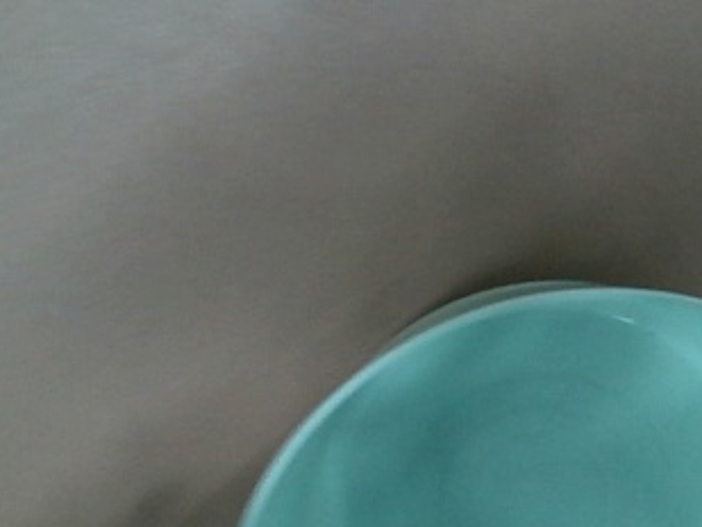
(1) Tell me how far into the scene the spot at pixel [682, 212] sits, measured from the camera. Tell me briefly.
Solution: Somewhere near 17.5 cm.
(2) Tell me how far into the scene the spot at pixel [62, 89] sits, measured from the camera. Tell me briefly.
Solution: Somewhere near 17.2 cm.
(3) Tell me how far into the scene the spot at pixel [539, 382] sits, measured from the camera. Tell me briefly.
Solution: Somewhere near 18.4 cm.
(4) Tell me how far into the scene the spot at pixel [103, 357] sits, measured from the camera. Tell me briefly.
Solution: Somewhere near 18.5 cm.
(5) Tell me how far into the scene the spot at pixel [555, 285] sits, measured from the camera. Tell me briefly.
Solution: Somewhere near 17.8 cm.
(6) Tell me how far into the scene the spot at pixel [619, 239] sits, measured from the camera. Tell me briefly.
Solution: Somewhere near 17.7 cm.
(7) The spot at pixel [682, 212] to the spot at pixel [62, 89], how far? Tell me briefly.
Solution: Around 12.5 cm, point to point.
